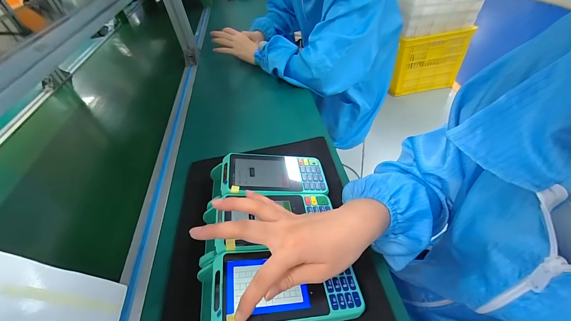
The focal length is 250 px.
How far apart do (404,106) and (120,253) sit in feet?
6.104

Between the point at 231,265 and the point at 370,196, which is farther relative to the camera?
the point at 370,196

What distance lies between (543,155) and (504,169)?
23 millimetres

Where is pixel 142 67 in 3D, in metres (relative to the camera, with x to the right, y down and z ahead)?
(-0.744, -0.487, 1.321)

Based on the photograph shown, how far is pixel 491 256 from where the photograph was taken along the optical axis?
0.737 ft

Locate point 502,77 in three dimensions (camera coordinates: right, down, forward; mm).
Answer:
(211, -81, 248)

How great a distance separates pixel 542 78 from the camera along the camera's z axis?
186 mm

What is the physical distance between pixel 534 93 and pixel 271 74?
55.8 centimetres

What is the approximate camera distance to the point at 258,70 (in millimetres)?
714

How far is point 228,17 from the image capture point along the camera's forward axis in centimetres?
134.3

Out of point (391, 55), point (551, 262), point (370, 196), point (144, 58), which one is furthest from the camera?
point (144, 58)

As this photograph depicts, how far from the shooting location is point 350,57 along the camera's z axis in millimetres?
593

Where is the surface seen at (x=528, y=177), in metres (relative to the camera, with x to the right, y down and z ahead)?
(0.170, 0.012, 0.178)

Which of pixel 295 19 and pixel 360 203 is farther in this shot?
pixel 295 19

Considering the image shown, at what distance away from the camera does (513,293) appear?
206 millimetres

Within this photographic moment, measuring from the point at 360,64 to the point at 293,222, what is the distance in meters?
0.546

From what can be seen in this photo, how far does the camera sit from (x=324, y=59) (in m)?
0.563

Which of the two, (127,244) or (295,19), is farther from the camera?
(127,244)

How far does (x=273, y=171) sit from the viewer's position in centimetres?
37.2

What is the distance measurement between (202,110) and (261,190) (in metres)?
0.385

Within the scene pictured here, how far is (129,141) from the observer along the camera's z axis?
1.035 metres

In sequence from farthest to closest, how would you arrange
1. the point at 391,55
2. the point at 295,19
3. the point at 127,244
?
the point at 127,244
the point at 295,19
the point at 391,55

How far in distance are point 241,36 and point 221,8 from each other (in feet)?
2.337
